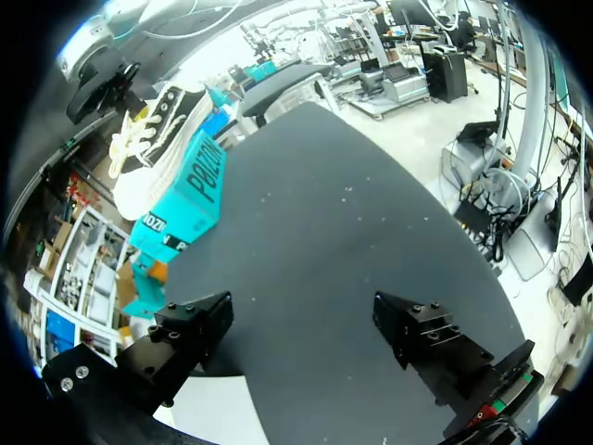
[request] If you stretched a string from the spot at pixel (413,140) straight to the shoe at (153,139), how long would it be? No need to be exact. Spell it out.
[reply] one hundred sixty-one centimetres
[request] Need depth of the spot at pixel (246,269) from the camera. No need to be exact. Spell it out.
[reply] thirty-four centimetres
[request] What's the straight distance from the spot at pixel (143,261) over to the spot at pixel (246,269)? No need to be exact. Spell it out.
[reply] one hundred forty-nine centimetres
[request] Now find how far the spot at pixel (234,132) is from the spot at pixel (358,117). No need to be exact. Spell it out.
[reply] one hundred twenty-six centimetres
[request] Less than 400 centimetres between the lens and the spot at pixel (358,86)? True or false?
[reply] true
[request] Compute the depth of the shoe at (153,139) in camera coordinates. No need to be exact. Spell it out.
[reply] seventeen centimetres
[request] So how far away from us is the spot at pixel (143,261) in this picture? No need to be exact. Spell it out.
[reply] one hundred twenty centimetres
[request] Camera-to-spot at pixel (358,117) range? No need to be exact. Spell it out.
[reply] one hundred seventy-four centimetres
